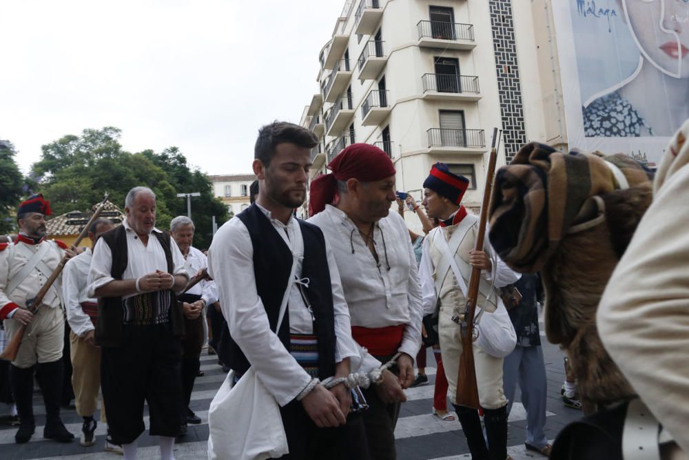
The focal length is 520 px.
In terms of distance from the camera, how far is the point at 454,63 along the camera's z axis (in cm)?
2647

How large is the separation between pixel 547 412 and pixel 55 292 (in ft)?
17.0

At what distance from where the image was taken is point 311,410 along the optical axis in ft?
6.46

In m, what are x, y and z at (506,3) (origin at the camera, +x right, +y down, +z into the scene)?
(8.33, -11.68, 26.69)

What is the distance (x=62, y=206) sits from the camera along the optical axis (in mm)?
36906

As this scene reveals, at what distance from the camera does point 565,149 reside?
2478cm

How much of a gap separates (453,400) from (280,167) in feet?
6.93

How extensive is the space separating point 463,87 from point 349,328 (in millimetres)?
25597

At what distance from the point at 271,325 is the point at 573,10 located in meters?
17.6

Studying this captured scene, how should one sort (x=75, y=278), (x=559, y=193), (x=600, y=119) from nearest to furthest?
(x=559, y=193) < (x=75, y=278) < (x=600, y=119)

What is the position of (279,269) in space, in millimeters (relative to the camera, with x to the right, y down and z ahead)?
(-269, 162, 2139)

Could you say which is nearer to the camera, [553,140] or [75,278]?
[75,278]

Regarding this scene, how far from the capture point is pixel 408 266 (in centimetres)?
280

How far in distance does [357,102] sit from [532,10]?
11084mm

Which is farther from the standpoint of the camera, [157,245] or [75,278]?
[75,278]

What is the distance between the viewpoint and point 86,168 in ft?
134

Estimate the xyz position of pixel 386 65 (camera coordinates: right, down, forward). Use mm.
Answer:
(2222, -8778, 27609)

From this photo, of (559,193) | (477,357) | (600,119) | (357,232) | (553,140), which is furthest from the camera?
(553,140)

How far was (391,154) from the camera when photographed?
27.3 meters

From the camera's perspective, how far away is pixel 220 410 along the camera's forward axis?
1.98m

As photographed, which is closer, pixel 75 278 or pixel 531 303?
pixel 531 303

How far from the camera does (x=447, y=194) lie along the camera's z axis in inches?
148

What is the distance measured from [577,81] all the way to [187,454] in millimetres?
16220
